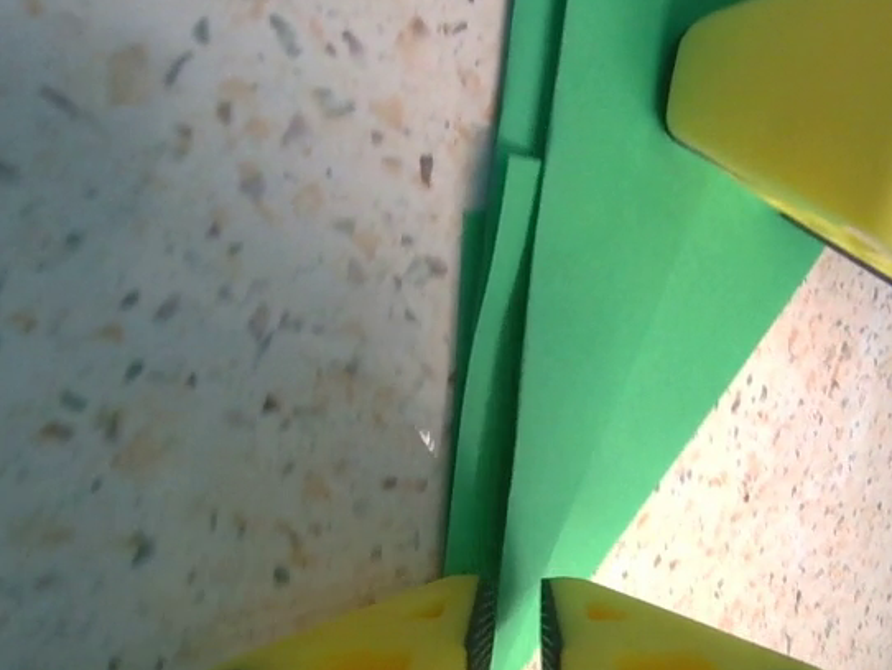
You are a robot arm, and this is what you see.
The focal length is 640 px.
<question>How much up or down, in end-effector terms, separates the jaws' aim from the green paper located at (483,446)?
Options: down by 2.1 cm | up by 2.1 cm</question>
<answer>up by 2.1 cm</answer>
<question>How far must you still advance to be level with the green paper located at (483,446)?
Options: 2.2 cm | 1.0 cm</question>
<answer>1.0 cm</answer>
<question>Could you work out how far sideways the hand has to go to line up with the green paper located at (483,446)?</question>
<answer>left by 0.5 cm</answer>
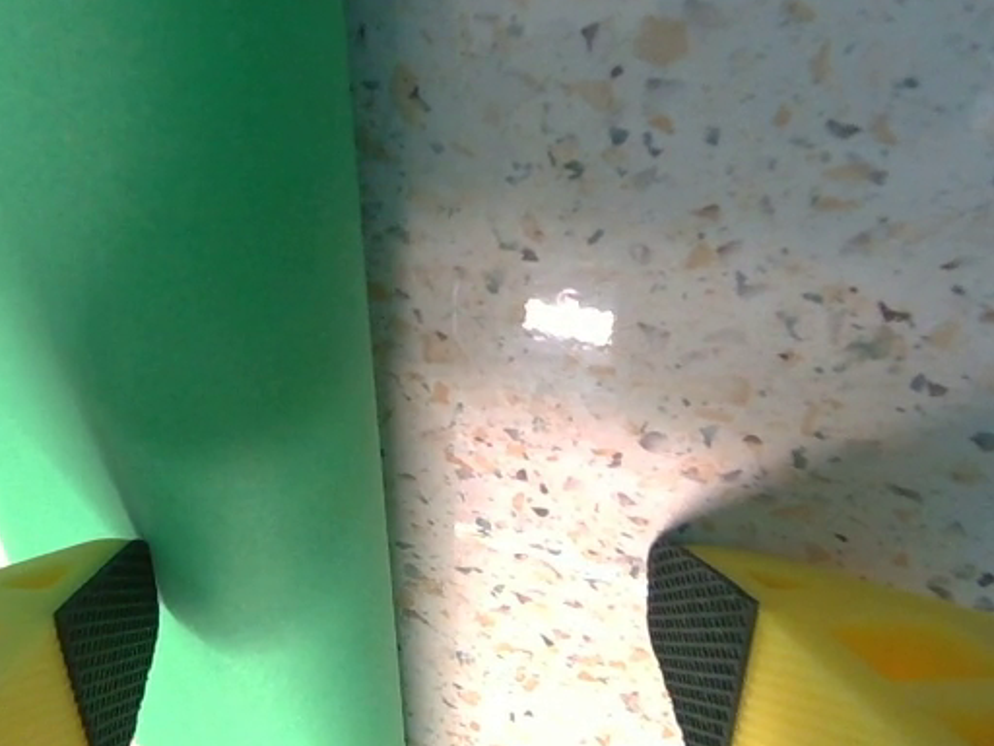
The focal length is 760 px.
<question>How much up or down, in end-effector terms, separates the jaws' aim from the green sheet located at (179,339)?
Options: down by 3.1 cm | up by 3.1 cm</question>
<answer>up by 3.1 cm</answer>
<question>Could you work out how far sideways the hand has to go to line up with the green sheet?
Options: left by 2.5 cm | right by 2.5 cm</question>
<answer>left by 2.5 cm</answer>
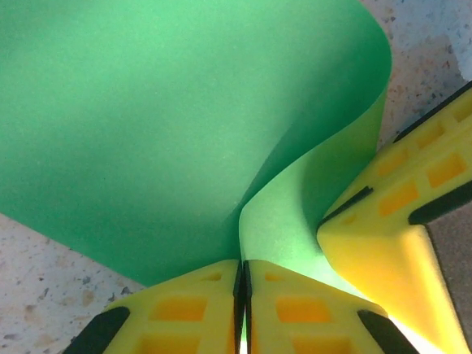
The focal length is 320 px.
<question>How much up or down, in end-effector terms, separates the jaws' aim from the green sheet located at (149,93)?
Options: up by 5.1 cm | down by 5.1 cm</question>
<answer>up by 5.1 cm</answer>
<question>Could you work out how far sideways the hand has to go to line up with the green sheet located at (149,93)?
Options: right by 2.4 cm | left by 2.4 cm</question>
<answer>left by 2.4 cm</answer>
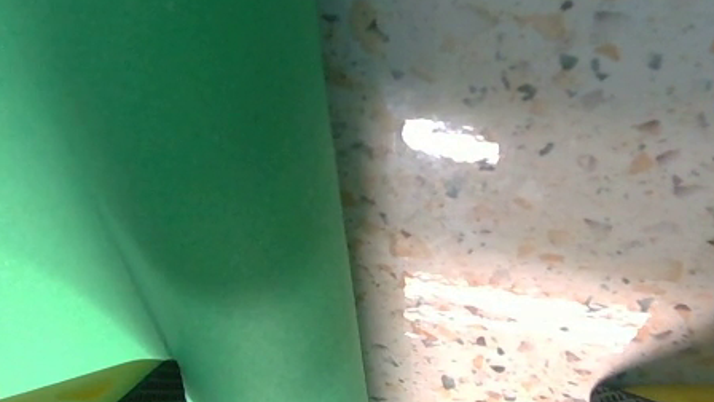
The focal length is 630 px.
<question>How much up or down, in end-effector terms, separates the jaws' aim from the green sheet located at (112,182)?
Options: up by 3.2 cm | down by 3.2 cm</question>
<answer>up by 3.2 cm</answer>
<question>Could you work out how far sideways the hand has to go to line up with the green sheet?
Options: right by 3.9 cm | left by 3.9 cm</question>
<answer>left by 3.9 cm</answer>
